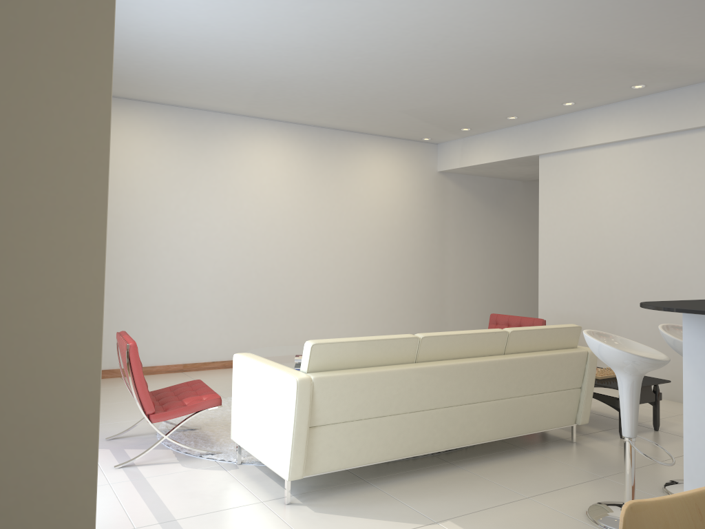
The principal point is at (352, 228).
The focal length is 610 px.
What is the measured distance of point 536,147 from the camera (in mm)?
7782

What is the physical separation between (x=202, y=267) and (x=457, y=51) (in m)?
4.05

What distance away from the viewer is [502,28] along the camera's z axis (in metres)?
4.72

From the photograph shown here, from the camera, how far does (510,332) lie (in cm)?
426

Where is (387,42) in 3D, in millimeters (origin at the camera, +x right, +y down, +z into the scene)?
(289, -1545, 5063)

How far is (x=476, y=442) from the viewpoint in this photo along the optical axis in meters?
4.16

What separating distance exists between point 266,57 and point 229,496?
3.67 metres

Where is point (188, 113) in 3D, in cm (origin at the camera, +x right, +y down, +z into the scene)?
(-200, -139, 742)

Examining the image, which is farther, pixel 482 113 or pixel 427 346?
pixel 482 113

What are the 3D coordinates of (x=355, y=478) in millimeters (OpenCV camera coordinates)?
(20, 1591, 3882)

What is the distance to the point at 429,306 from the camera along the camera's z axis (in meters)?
9.29

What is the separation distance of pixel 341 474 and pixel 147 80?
443 centimetres

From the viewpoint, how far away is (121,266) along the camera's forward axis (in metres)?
6.96

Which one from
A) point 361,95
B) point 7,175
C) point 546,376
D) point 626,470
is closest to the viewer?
point 7,175

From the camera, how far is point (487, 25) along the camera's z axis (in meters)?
4.66

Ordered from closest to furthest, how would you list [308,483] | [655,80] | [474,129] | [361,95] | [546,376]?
1. [308,483]
2. [546,376]
3. [655,80]
4. [361,95]
5. [474,129]

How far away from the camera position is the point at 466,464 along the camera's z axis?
13.7ft

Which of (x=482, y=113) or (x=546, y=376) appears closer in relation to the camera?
(x=546, y=376)

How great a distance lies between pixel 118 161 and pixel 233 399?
3922 mm

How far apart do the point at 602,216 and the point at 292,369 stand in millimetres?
4833

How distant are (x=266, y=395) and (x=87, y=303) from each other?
7.97 feet

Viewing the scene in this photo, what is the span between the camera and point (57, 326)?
52.9 inches

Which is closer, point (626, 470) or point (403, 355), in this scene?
point (626, 470)
